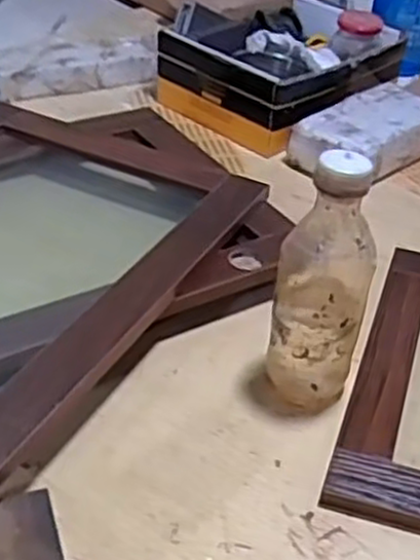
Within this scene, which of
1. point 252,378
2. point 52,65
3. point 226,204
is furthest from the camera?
point 52,65

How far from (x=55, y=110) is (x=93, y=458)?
0.639 meters

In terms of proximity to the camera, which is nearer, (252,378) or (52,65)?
(252,378)

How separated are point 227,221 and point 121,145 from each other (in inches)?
7.27

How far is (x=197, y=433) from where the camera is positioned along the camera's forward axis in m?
0.593

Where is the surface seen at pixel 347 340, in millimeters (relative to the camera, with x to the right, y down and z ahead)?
(111, 49, 596)

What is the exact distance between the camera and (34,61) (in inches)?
43.38

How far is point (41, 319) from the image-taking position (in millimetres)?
634

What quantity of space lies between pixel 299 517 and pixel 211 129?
642 mm

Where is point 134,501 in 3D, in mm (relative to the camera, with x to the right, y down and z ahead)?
(-54, 160, 535)

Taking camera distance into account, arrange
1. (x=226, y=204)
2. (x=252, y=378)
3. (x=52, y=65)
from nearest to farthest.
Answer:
(x=252, y=378)
(x=226, y=204)
(x=52, y=65)

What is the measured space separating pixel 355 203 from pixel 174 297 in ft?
0.640

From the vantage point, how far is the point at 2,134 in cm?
86.9

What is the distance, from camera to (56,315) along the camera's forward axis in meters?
0.632

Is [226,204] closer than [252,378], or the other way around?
[252,378]

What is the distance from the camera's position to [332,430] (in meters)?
0.590

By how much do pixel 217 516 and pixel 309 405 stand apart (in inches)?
5.34

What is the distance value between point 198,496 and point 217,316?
209mm

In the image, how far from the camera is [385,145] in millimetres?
928

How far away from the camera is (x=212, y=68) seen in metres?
0.999

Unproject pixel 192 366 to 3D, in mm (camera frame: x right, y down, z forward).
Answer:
(-14, 76, 653)

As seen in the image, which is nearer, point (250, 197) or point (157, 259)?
point (157, 259)

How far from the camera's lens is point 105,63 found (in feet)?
3.693
